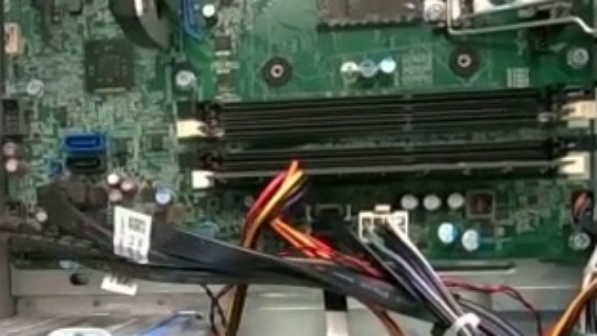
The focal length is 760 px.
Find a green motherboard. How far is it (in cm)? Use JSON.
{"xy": [281, 40], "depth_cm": 31.2}
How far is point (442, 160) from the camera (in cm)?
29.7
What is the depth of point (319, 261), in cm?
26.0
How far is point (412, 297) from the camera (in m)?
0.256
